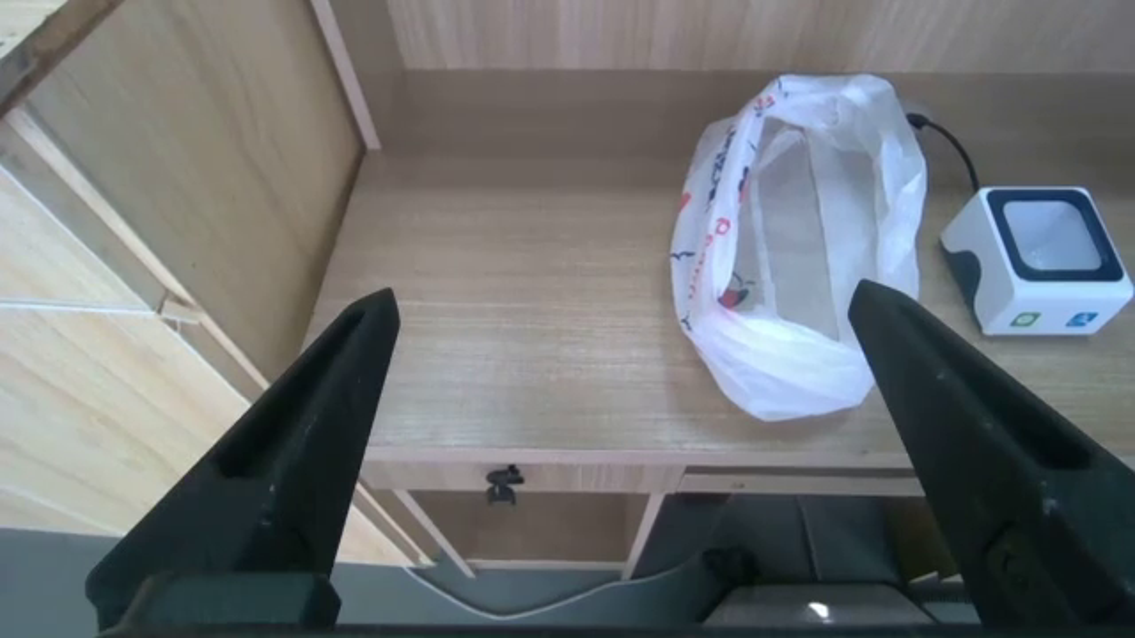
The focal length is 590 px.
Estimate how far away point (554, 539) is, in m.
0.967
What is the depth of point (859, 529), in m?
1.087
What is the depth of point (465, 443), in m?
0.434
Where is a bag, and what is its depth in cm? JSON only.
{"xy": [806, 179], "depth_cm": 57.8}
